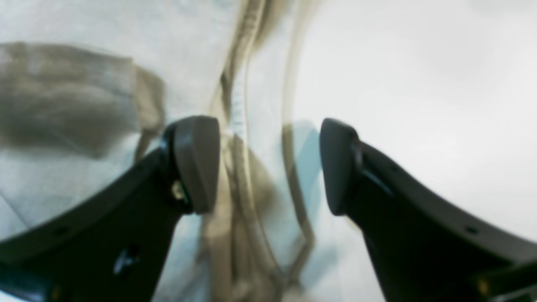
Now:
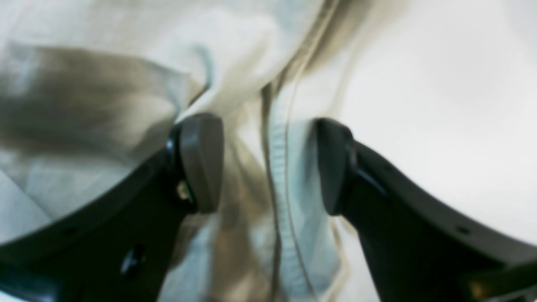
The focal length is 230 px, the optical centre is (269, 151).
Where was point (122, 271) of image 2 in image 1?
on the gripper
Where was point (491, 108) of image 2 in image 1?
[440, 62]
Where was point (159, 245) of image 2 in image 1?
on the gripper
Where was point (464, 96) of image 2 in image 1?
[412, 53]
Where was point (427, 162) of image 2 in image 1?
[382, 122]
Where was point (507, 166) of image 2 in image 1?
[462, 118]
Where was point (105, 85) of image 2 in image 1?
[48, 74]
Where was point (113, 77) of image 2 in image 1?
[56, 66]
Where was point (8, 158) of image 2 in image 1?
out of view
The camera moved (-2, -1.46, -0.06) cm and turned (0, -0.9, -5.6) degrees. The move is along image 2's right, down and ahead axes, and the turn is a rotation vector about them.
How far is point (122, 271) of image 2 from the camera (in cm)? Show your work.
Match in image 1: it moves with the camera, so can't triangulate
Estimated depth ~ 6.2 cm
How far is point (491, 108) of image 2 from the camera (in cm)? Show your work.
Match in image 1: (440, 62)
Lens distortion: small
With the camera's turn undone = (440, 62) rotated by (0, 0.9, 5.6) degrees = (454, 78)
Shift in x = 454 - 491 = -37 px
Pixels from centre = 454 - 269 = 185 px
Depth = (focal length * move right - pixels from centre * move ahead) / shift = (230 * (-2) - 185 * (-0.06)) / (-37) = (-460 - (-11.1)) / (-37) = -448.9 / (-37) = 12.1 cm
